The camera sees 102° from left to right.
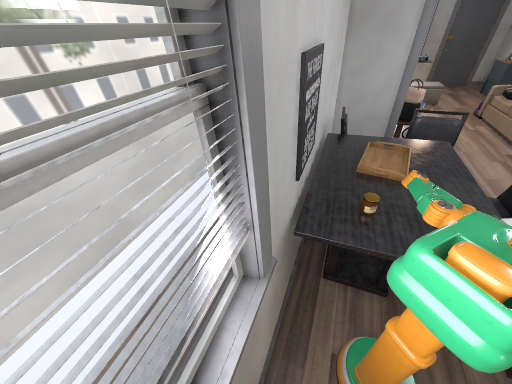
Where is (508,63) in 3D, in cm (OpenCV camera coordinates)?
(570.9, -290.6, 472.2)

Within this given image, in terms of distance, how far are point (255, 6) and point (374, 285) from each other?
196.8 centimetres

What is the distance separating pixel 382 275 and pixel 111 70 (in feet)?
6.309

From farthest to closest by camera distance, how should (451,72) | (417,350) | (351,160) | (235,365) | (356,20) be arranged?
(451,72) → (356,20) → (351,160) → (417,350) → (235,365)

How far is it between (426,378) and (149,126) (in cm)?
198.7

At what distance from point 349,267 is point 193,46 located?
77.44 inches

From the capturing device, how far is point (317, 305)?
5.472 ft

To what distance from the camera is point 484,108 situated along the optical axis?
163.97 inches

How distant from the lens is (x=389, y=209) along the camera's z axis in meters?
1.201

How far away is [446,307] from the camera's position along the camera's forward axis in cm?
51.0

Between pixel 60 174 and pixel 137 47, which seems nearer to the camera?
pixel 60 174

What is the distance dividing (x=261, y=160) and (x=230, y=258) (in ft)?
0.897

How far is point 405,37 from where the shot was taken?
2528 mm

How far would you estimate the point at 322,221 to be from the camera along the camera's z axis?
116.7 centimetres

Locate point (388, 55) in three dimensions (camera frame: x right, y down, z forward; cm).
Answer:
(170.1, -175.2, 268.1)

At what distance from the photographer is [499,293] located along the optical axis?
1.475 ft

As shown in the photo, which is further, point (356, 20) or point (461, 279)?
point (356, 20)

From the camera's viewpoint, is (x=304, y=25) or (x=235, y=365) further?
(x=304, y=25)

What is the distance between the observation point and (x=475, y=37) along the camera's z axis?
572.4cm

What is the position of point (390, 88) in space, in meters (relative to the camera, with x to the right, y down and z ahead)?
(1.849, -1.423, 2.871)

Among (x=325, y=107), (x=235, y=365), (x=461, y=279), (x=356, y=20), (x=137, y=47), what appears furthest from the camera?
(x=356, y=20)

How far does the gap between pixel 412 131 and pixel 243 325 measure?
8.003 feet

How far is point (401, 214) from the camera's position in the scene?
1163mm
